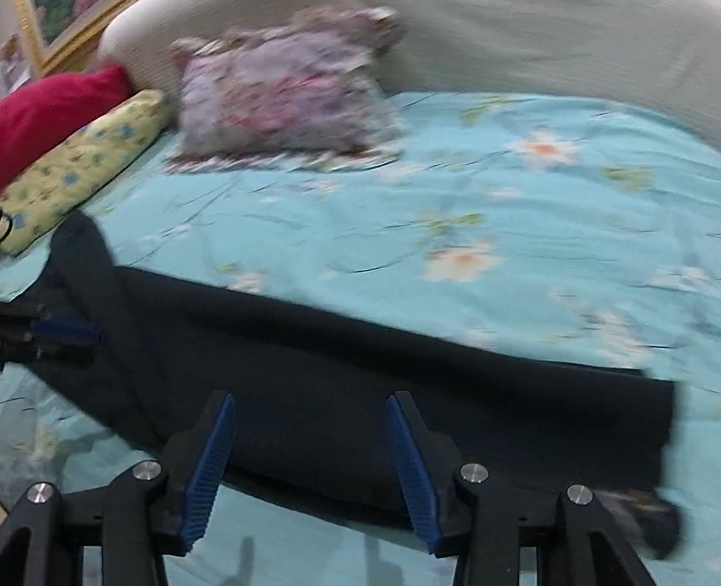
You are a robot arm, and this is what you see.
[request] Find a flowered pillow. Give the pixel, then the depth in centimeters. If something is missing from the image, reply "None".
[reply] x=282, y=91, 49.3 cm
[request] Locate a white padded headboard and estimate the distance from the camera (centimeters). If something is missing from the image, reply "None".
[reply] x=496, y=5, 41.7 cm
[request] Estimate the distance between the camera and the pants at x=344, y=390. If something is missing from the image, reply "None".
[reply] approx. 20.9 cm
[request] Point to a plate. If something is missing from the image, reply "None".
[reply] None
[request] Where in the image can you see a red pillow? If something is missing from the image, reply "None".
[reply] x=44, y=121
